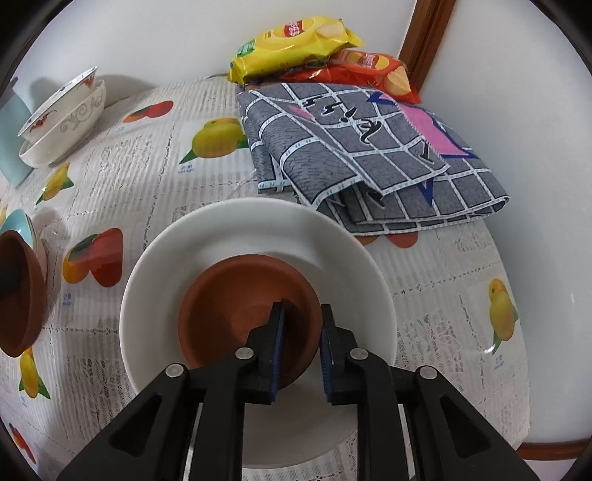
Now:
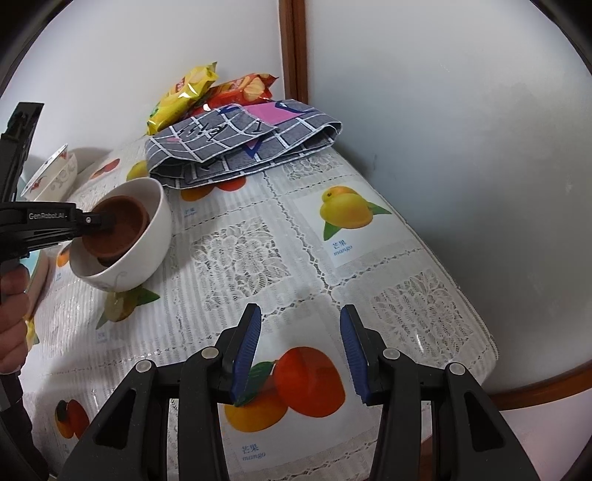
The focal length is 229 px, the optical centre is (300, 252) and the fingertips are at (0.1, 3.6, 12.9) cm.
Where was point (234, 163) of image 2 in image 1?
[410, 206]
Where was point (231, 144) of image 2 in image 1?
[408, 173]
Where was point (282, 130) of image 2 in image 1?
[453, 173]
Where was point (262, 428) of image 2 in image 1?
out of view
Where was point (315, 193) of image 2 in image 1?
[481, 283]
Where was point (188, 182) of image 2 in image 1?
[357, 221]
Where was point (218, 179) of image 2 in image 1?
[394, 228]
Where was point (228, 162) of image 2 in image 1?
[402, 199]
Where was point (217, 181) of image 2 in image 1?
[393, 231]
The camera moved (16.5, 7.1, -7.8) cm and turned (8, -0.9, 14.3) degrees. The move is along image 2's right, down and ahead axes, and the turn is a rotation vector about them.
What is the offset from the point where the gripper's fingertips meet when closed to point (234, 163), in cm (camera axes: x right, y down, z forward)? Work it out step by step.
Same point in image 1: (410, 206)
Lens distortion: too large to triangulate
Estimated depth ≈ 25.1 cm
Right of the camera ≈ -8.0 cm
Down from the camera ≈ -10.6 cm
Offset = (right, down, depth) - fingertips = (-8.0, -10.6, 25.1) - (0.1, 3.6, 12.9) = (-8.1, -14.2, 12.2) cm
Between the fingers? no
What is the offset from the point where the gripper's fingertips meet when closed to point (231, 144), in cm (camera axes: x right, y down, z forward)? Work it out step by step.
Same point in image 1: (408, 173)
Lens distortion: too large to triangulate
Estimated depth ≈ 25.5 cm
Right of the camera ≈ -8.6 cm
Down from the camera ≈ -13.5 cm
Offset = (right, down, depth) - fingertips = (-8.6, -13.5, 25.5) - (0.1, 3.6, 12.9) = (-8.7, -17.1, 12.6) cm
Between the fingers? no
